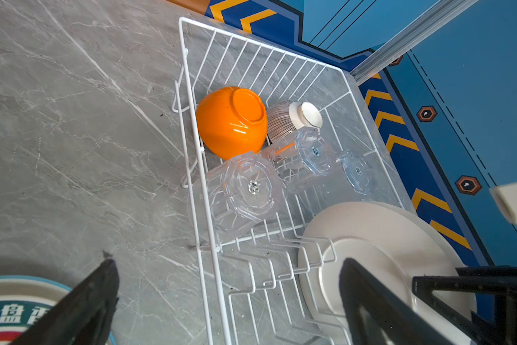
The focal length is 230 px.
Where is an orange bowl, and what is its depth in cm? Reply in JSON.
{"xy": [231, 112], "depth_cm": 30.5}
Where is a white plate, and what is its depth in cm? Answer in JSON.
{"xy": [378, 235], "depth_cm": 27.4}
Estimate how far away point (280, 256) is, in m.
0.34
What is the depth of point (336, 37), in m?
0.67
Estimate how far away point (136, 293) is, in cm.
23.8
